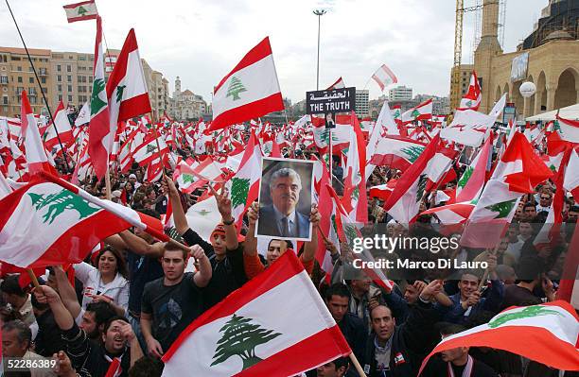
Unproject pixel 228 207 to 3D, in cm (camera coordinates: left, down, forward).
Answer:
(47, 15, 414)

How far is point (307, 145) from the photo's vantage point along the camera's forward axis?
23.9 m

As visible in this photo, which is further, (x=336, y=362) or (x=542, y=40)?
(x=542, y=40)

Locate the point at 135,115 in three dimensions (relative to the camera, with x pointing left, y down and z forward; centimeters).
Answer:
(159, -75, 554)

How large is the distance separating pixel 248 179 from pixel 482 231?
3.24m

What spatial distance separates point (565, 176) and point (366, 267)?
3.64m

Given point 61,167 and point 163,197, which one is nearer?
point 163,197

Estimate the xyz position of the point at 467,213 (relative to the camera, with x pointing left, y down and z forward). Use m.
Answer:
(-2.10, 0.29, 6.33)

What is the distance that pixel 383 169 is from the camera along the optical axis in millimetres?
15984

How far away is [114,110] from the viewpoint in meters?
5.78

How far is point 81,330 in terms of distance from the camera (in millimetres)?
3916

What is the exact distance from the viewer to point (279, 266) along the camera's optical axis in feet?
9.76

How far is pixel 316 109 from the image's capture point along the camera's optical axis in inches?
352

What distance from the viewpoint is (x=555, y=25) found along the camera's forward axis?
63.0 m

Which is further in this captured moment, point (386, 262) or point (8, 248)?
point (386, 262)

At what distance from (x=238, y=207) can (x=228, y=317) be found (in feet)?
12.6

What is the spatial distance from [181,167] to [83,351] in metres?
6.62

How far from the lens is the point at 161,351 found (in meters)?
3.96

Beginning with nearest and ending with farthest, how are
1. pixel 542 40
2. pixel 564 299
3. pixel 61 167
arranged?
1. pixel 564 299
2. pixel 61 167
3. pixel 542 40

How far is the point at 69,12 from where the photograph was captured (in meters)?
6.75

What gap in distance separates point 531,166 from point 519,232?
6.71 ft

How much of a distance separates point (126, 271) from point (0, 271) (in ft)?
4.51

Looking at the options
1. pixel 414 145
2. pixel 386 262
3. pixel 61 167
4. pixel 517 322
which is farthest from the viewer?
pixel 61 167
